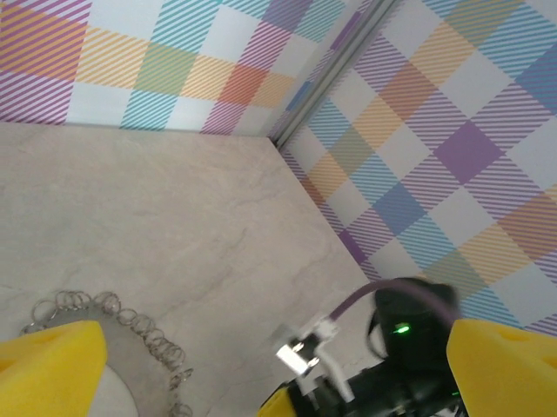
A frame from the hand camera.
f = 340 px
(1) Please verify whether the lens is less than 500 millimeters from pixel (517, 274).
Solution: no
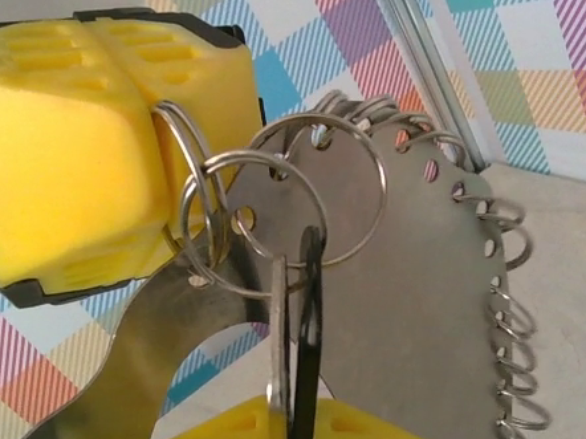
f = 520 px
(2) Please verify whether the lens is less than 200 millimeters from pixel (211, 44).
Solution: yes
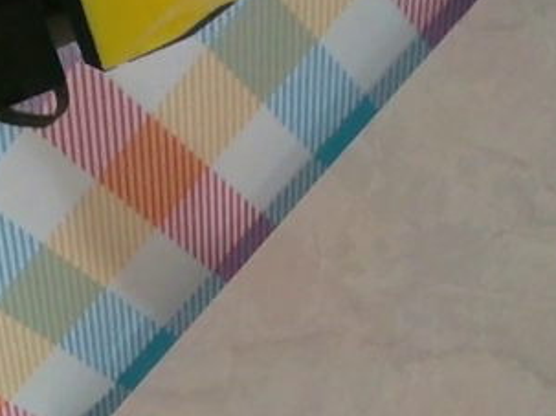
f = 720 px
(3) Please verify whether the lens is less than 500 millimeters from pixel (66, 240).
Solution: no
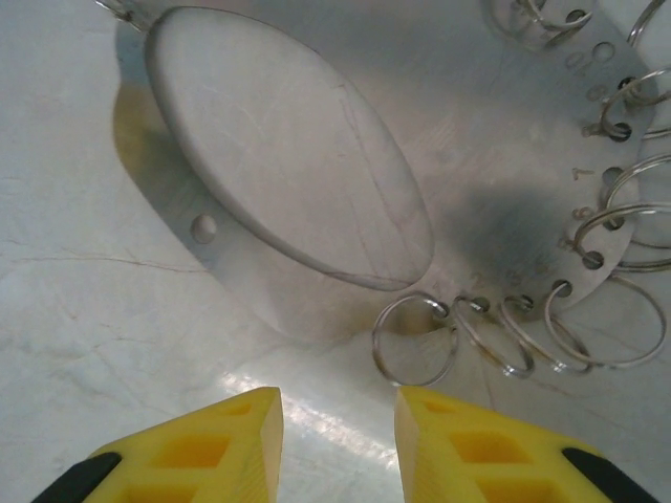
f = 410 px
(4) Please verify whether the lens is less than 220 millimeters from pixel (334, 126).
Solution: yes
